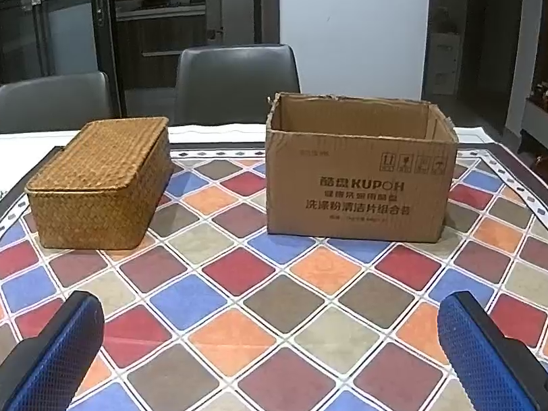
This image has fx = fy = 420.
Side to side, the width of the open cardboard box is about 0.231 meters.
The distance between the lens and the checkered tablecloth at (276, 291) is 0.458 meters.
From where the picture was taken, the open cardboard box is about 0.487 meters away.
